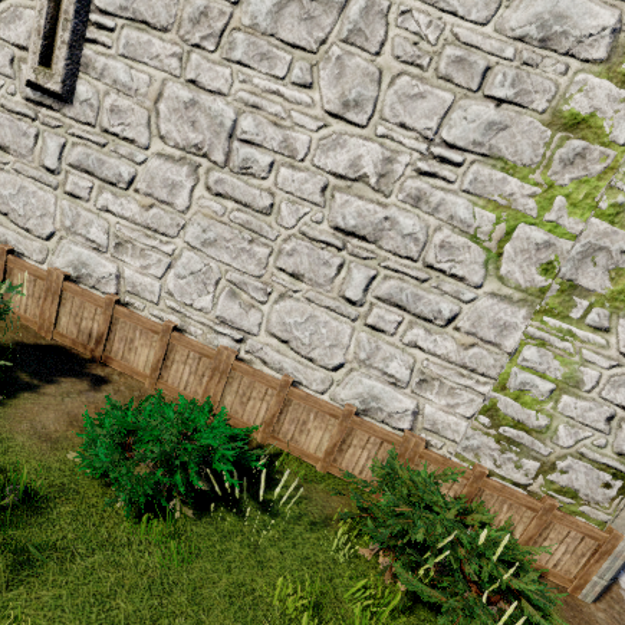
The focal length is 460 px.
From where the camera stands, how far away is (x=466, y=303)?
6.16m

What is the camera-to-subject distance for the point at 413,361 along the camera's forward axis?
6.45m

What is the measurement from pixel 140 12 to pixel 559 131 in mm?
5567

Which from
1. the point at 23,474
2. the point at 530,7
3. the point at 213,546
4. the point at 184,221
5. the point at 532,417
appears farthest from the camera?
the point at 184,221

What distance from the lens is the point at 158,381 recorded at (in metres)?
7.16

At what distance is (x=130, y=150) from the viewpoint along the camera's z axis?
269 inches

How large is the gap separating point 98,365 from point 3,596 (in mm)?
4178

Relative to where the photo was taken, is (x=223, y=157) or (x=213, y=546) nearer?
(x=213, y=546)

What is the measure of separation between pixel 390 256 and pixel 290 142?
6.55ft

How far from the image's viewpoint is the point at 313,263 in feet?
21.4

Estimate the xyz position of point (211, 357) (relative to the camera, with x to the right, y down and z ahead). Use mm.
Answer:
(-1522, 698, 6881)

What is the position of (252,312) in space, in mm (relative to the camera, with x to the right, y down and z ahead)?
(-900, 28, 6842)

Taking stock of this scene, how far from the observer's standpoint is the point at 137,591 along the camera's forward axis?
3910 millimetres

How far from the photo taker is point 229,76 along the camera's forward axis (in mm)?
6345

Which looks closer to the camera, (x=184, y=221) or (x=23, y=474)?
(x=23, y=474)

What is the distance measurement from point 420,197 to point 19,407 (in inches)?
226

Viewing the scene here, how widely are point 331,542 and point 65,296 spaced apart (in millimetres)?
5492

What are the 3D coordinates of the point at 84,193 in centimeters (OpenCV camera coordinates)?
(-347, -177, 710)

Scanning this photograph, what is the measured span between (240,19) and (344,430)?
562 centimetres

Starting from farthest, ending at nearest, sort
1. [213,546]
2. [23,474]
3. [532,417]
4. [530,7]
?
1. [532,417]
2. [530,7]
3. [213,546]
4. [23,474]

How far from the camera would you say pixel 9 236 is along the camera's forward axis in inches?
296

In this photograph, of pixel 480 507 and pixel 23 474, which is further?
pixel 480 507

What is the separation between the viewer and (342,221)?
20.8 feet
